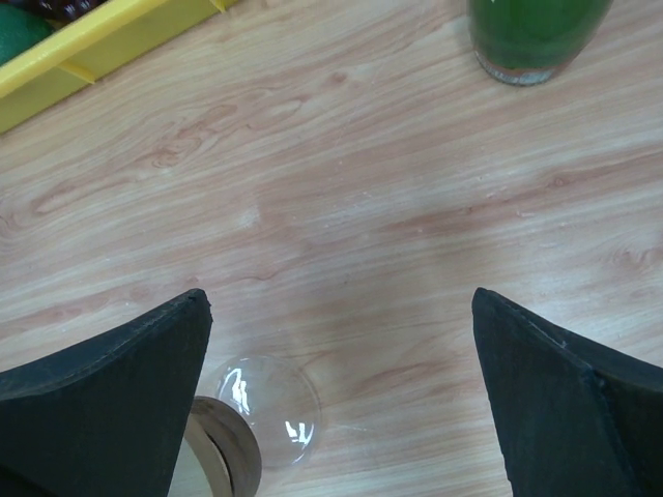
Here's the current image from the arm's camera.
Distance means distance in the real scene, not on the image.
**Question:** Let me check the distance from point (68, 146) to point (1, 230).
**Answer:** Around 10.3 cm, point to point.

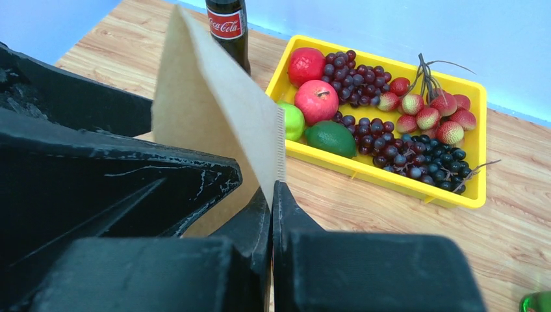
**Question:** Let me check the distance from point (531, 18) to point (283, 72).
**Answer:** Around 39.3 cm, point to point.

